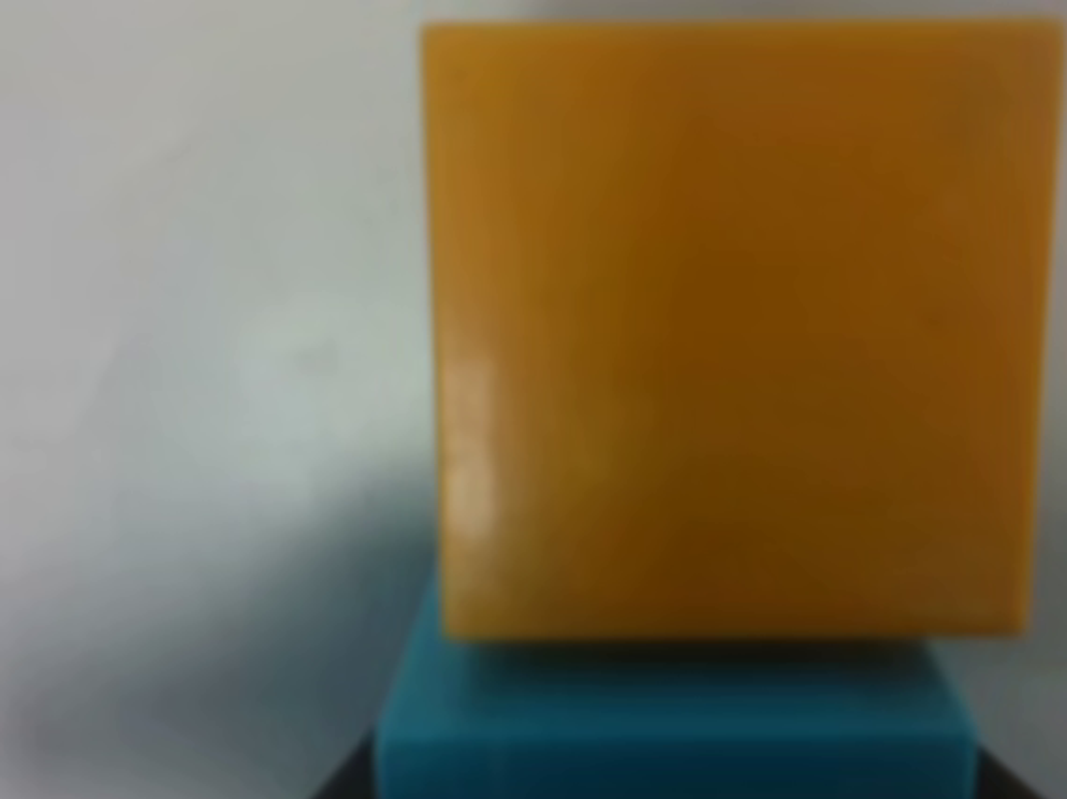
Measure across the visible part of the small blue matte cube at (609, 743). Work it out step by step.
Actual size ≈ 4.1 cm
Edge pixels: (377, 743), (974, 743)
Size in pixels = 974 − 377 = 597 px
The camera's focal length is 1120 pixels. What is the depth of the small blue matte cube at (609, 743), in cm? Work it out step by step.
Depth = focal length × actual size ÷ size in pixels = 1120 × 4.1 ÷ 597 = 7.7 cm
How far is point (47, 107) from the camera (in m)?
0.112
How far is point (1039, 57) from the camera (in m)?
0.074
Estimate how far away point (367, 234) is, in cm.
11.3
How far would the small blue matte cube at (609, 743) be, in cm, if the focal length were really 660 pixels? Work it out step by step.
Depth = focal length × actual size ÷ size in pixels = 660 × 4.1 ÷ 597 = 4.5 cm
